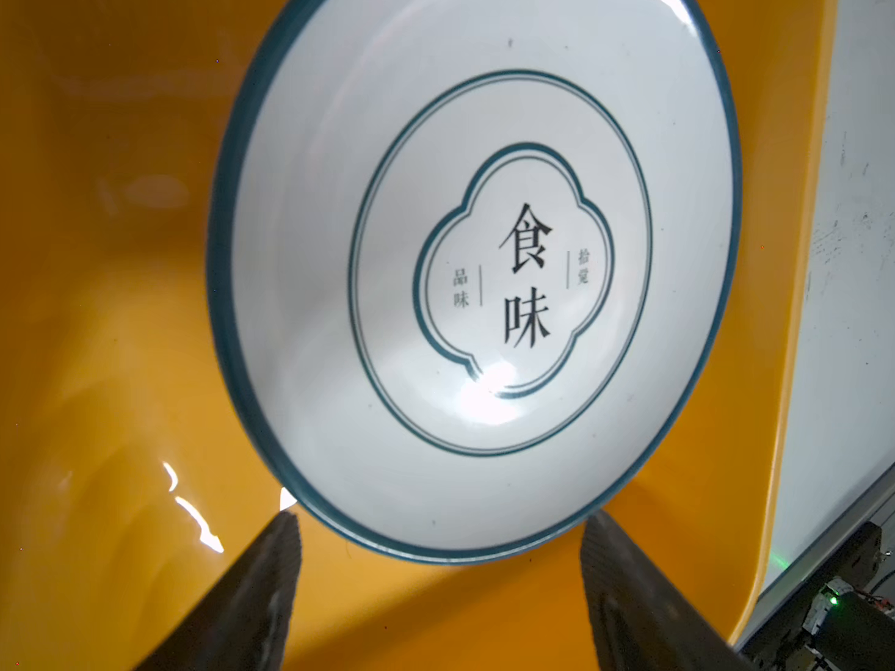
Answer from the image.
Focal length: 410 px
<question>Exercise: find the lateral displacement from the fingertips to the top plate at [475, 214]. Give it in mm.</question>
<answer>Estimate: 11 mm right.</answer>
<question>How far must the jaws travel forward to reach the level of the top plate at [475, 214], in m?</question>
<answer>0.060 m in the pointing direction.</answer>
